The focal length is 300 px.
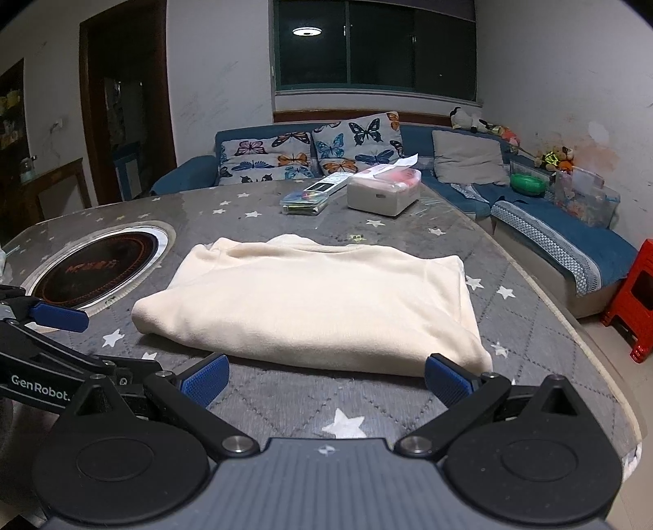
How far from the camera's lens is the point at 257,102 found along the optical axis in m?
1.88

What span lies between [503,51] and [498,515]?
322.1cm

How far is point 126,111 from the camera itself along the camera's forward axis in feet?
9.27

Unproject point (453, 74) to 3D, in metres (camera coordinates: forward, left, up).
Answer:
(2.372, -1.308, 2.127)

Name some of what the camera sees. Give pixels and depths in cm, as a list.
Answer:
- cream garment (318,302): 23.2 cm

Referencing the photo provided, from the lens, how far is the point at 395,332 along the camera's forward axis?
0.20 m

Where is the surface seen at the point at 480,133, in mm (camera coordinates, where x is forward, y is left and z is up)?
(2006, -1247, 1203)

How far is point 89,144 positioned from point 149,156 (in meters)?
1.45

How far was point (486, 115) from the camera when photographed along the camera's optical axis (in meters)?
2.42

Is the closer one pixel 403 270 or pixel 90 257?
pixel 403 270

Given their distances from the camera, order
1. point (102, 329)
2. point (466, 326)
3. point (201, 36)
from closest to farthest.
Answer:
point (466, 326) → point (102, 329) → point (201, 36)

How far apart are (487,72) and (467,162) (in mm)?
1378

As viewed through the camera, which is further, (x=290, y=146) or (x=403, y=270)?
(x=290, y=146)

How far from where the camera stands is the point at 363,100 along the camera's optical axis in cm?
230.2

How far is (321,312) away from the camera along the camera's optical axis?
220 mm

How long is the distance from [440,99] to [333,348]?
9.881 ft

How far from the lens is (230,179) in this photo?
172.4cm

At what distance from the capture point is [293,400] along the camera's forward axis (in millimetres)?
185
